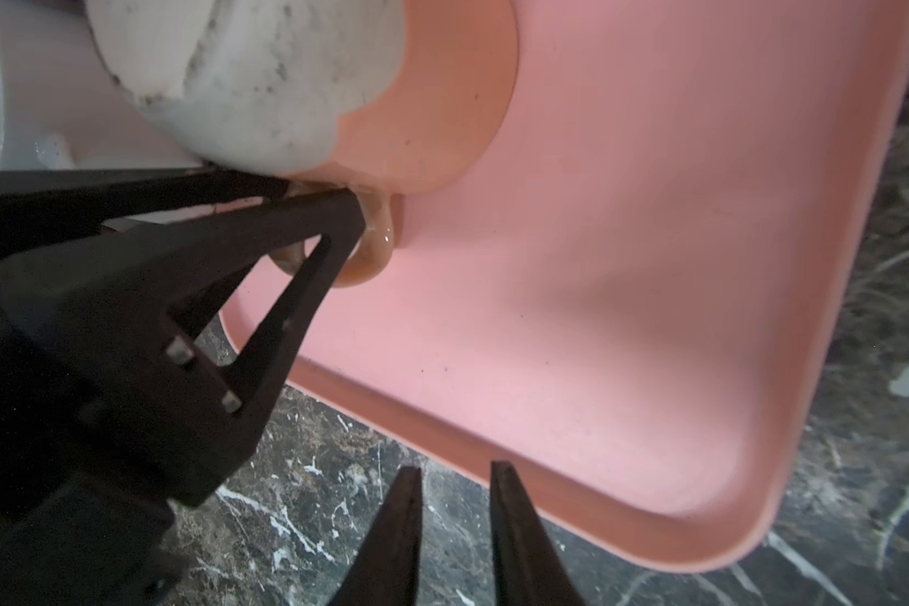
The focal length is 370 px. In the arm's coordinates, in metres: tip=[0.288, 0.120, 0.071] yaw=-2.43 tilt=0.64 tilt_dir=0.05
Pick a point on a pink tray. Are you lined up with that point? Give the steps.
Pink tray: at (672, 230)
Spot straight below the gripper: (529, 396)
Offset right in the picture ≈ 0.046 m
Offset up in the picture ≈ 0.061 m
Picture right, in the arm's axes = (cos(yaw), sin(yaw)) = (cos(-2.43), sin(-2.43)) = (-0.757, -0.653)
Picture up, in the arm's axes = (-sin(yaw), cos(yaw)) = (0.653, -0.757)
Move = offset right × picture right + offset up × picture up = 0.046 × (-0.757, -0.653) + 0.061 × (0.653, -0.757) = (0.005, -0.076) m
Target = tip + move = (0.288, 0.120) + (0.005, -0.076) = (0.293, 0.044) m
Length of the move = √(0.005² + (-0.076)²) = 0.076 m
Lined up (within 0.02 m)? 0.076 ≥ 0.02, so no
